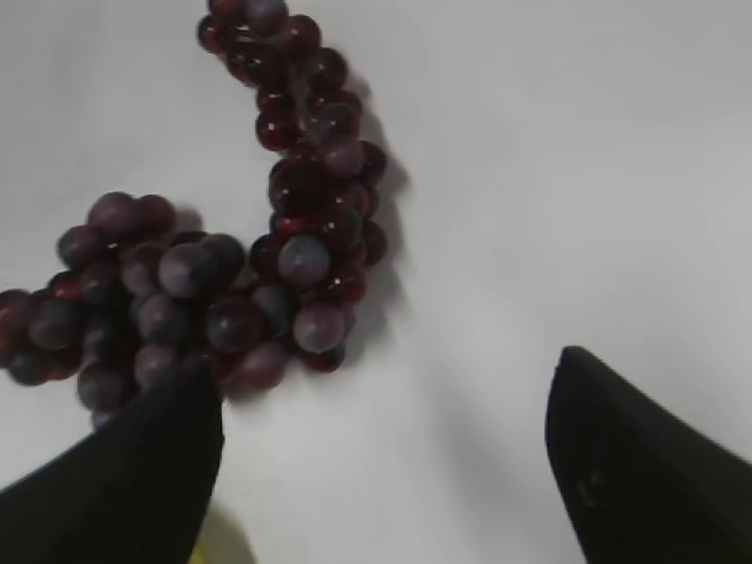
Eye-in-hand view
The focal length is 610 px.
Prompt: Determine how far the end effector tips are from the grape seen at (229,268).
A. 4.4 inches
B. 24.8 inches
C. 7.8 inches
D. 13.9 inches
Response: A. 4.4 inches

